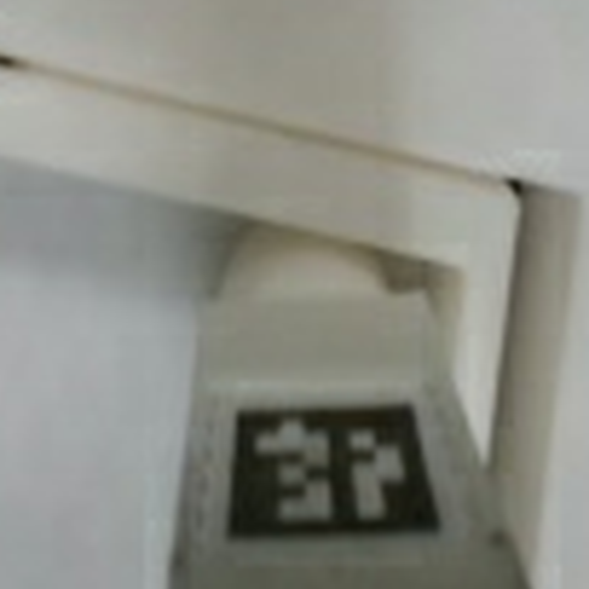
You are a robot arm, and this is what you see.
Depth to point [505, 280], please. 129 mm
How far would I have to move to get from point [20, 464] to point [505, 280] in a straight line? 87 mm
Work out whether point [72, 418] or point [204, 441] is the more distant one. point [72, 418]
